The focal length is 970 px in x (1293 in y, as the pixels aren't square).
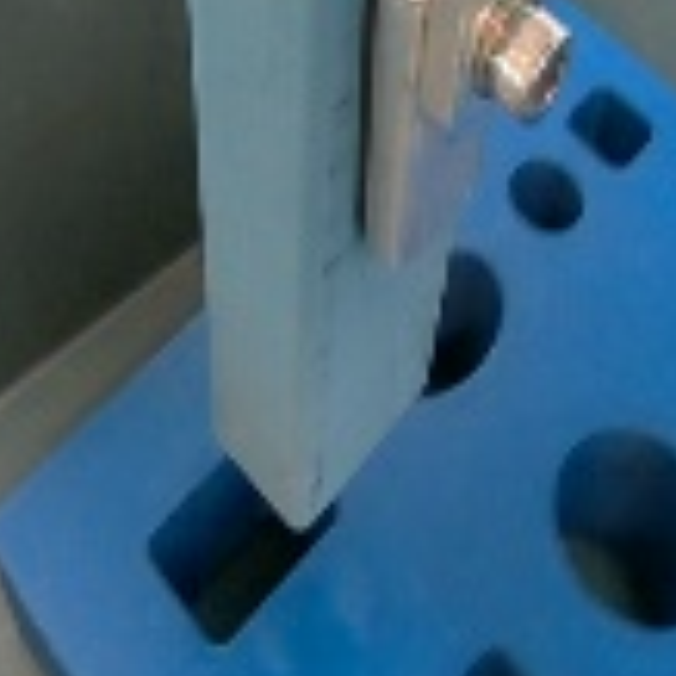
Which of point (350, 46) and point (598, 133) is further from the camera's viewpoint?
point (598, 133)

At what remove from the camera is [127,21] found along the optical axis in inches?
11.39

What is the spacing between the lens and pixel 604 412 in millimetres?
262

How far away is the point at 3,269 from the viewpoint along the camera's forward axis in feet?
0.954

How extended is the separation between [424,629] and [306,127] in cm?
13.1

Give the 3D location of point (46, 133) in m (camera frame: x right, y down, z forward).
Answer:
(-0.087, -0.046, 0.284)

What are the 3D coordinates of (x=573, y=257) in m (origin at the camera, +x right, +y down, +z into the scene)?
(0.068, -0.018, 0.284)

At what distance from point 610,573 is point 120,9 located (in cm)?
19.2

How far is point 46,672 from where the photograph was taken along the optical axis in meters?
0.267

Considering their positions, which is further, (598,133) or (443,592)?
(598,133)

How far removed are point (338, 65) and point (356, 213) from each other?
2.5cm

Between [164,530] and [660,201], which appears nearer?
[164,530]

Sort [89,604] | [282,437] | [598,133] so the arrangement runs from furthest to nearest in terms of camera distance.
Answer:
[598,133] > [89,604] > [282,437]

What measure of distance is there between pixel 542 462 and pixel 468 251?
0.054 meters

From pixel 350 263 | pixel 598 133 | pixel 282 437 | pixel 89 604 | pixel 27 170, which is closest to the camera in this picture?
pixel 350 263

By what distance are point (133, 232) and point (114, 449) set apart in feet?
0.294

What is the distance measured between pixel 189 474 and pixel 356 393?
0.083 metres

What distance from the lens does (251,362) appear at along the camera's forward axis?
0.537ft

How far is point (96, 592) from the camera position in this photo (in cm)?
22.7

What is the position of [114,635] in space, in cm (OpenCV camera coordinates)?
(-5.2, 5.2, 22.3)

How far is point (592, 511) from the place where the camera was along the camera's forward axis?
284 millimetres

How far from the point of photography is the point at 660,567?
0.280 meters

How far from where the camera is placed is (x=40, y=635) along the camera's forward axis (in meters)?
0.229
